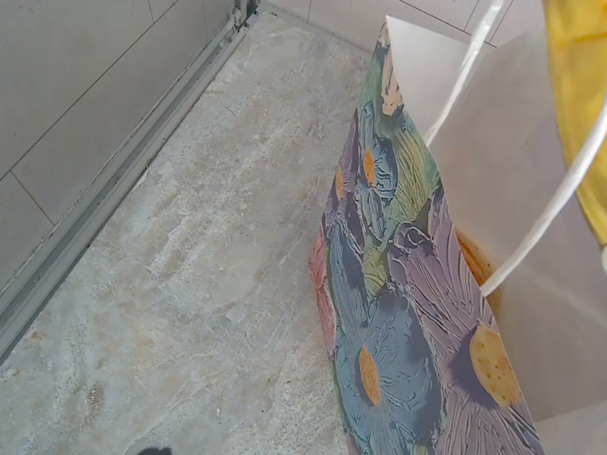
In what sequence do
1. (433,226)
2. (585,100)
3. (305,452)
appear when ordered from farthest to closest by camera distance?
(305,452) > (433,226) > (585,100)

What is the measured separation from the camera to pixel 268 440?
1.182 ft

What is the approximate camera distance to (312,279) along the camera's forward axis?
0.424 meters

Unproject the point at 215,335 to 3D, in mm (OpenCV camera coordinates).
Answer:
(-74, 90, 394)

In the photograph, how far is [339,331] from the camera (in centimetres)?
34.3

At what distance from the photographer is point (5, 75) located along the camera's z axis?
1.163 ft

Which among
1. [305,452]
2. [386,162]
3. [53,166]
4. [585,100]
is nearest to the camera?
[585,100]

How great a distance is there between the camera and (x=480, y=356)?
14.8cm

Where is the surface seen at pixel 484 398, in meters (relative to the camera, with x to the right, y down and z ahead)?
(0.068, 0.060, 0.149)

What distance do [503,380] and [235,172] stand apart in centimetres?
38.0

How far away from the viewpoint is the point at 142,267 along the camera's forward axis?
414 millimetres

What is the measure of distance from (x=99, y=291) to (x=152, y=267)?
4.4 cm

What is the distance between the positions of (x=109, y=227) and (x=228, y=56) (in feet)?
0.829

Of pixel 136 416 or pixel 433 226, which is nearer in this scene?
pixel 433 226

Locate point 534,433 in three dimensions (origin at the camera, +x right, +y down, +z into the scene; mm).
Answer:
(75, 63, 127)

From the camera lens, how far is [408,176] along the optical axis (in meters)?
0.189

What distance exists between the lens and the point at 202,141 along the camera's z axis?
48.7 centimetres

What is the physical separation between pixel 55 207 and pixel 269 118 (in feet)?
0.758

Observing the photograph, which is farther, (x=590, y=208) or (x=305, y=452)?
(x=305, y=452)

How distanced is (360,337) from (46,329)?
0.263m

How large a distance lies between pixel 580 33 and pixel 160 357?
0.369m

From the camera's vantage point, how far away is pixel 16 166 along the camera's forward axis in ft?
1.303

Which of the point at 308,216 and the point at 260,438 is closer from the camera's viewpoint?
the point at 260,438
